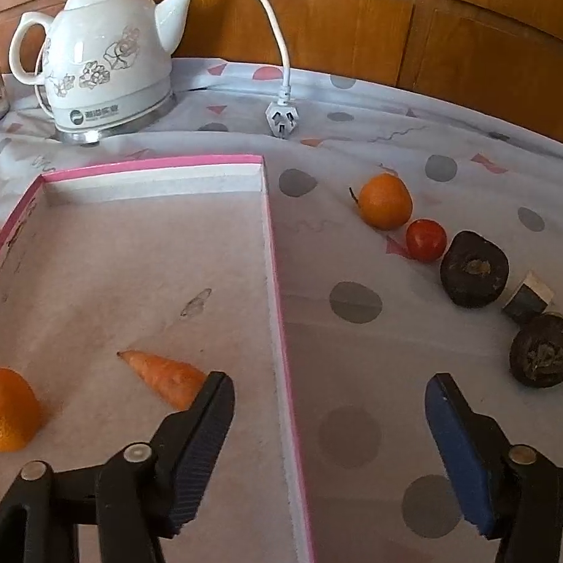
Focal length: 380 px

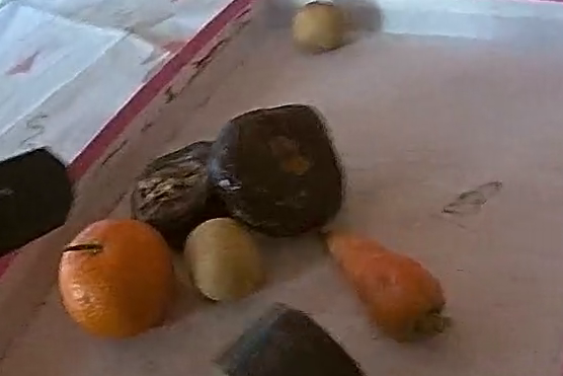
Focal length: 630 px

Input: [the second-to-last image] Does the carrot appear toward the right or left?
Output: Left
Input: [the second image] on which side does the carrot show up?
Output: Right
